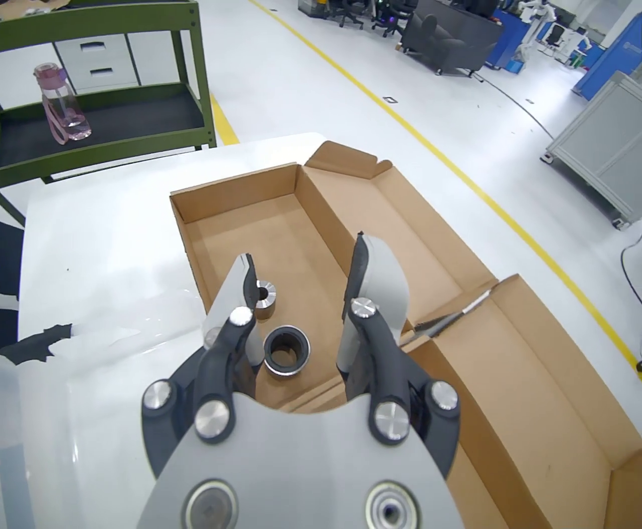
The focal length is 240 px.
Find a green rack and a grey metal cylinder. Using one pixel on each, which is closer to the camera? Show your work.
Green rack: pixel (154, 118), depth ≈ 82.0 cm
Grey metal cylinder: pixel (266, 303), depth ≈ 29.3 cm
Depths: 29.3 < 82.0
Closer: grey metal cylinder
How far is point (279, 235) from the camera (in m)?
0.403
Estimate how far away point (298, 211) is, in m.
0.434
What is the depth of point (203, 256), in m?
0.364
